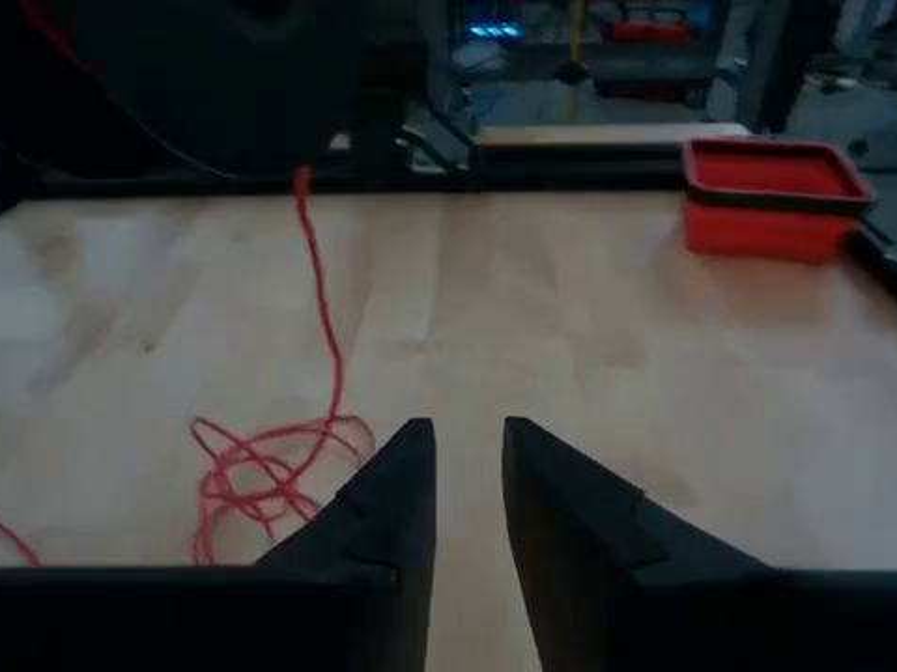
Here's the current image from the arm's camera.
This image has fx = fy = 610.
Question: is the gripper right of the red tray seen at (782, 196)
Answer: No.

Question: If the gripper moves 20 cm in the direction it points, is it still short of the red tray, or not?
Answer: Yes.

